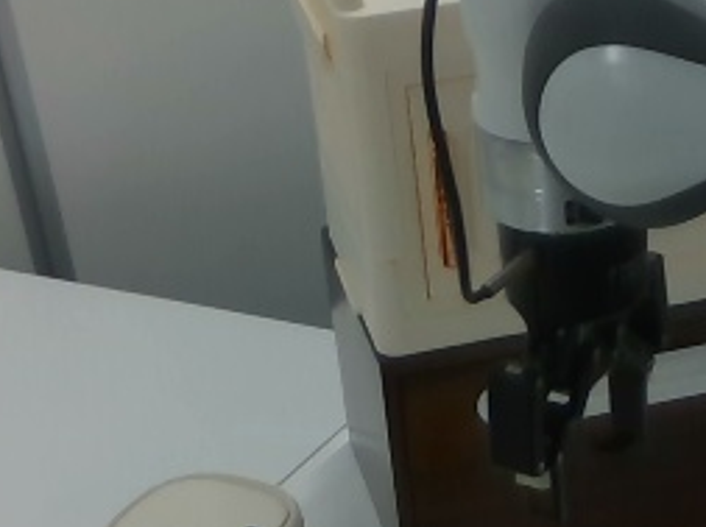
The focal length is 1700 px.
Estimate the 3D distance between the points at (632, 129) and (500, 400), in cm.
22.6
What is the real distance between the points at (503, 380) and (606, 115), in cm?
21.6
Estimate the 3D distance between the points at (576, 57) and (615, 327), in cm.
25.2
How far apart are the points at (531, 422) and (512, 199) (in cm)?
11.2
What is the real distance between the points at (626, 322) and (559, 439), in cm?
7.2
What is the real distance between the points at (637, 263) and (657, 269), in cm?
7.8
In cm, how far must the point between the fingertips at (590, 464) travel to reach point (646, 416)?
4.7
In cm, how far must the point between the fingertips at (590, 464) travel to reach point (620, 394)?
4.7
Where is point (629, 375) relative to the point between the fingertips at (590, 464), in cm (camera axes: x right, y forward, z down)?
2.2, 0.7, -5.0
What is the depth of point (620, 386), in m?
0.95
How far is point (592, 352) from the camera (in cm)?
86.7
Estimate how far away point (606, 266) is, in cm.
82.7
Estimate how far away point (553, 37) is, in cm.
66.1
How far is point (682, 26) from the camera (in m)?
0.63
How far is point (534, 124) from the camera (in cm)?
68.2
